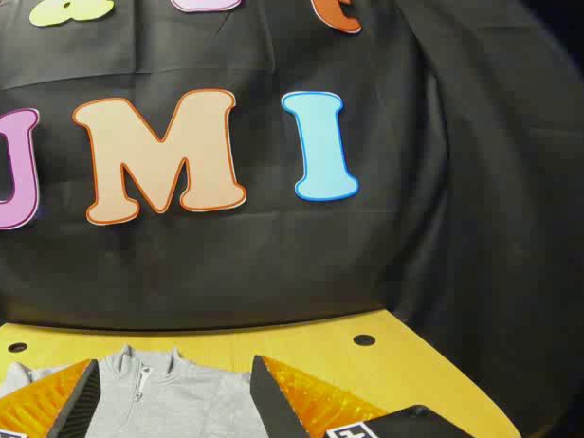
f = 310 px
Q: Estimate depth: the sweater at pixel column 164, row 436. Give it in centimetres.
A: Approximately 28.5 centimetres
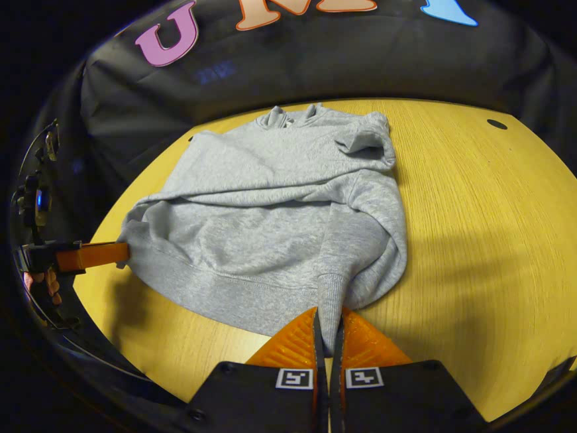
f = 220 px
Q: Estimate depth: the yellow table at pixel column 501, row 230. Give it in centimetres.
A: Approximately 13.5 centimetres
